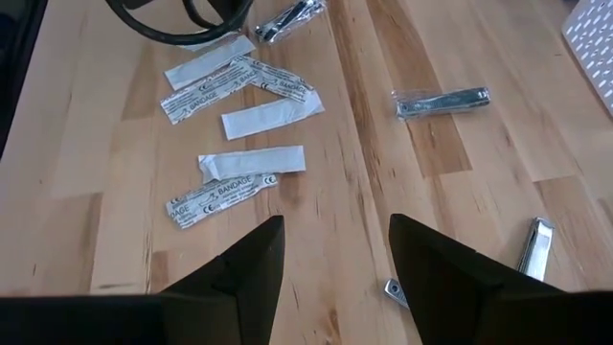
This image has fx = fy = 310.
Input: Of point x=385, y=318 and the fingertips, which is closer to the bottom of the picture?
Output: point x=385, y=318
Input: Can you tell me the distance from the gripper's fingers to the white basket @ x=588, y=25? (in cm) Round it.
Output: 33
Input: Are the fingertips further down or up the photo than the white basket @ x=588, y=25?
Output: down
